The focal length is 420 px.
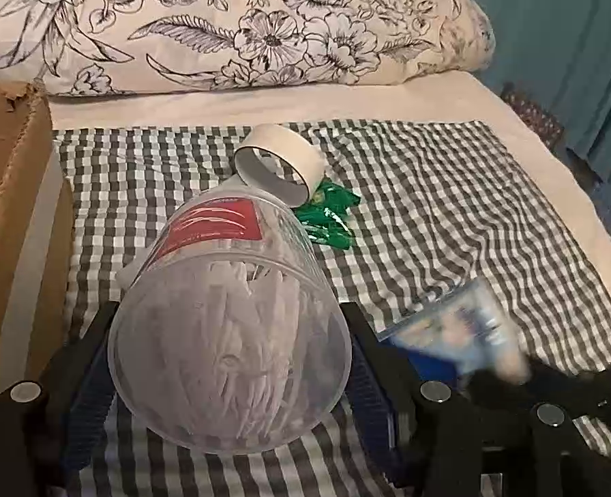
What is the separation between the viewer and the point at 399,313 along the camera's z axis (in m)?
0.344

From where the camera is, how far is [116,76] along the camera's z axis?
0.444 m

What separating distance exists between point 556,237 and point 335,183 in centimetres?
28.5

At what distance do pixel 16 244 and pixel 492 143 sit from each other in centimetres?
57.4

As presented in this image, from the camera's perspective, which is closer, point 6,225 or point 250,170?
point 6,225

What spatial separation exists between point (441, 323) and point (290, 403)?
0.316 ft

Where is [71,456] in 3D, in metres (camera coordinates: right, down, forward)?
(-0.042, 0.042, 0.064)

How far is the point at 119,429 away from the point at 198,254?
0.685 ft

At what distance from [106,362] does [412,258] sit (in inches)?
13.25

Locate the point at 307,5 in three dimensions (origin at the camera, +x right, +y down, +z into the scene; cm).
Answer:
(1.5, -34.0, 52.5)

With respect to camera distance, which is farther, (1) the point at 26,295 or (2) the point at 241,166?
(2) the point at 241,166

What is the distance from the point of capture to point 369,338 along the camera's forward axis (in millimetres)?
103

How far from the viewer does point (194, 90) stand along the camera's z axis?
1.658 feet

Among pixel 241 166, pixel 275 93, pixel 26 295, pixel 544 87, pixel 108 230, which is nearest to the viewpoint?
pixel 26 295

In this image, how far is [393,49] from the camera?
0.595 meters

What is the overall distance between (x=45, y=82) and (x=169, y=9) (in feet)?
0.593

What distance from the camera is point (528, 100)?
1743 millimetres

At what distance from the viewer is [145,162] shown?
15.73 inches

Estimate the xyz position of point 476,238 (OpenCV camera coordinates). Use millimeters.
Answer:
(181, -7, 419)

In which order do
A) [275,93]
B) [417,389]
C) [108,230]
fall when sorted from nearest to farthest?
[417,389] → [108,230] → [275,93]

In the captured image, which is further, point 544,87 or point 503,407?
point 544,87

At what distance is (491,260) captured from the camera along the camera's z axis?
1.342 ft

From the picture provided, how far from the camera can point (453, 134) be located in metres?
0.546
